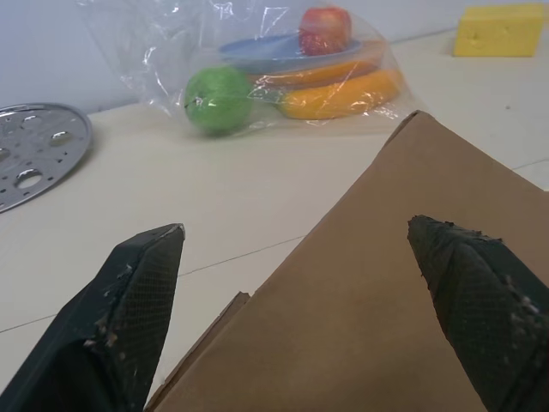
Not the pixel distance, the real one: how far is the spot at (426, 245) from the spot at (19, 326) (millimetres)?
278 mm
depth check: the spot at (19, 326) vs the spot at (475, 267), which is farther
the spot at (19, 326)
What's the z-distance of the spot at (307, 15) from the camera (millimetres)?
448 mm
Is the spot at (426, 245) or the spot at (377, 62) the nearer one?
the spot at (426, 245)
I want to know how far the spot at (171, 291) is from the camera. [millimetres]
90 mm
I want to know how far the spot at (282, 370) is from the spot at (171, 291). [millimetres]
41 mm
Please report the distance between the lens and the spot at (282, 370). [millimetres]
99 mm
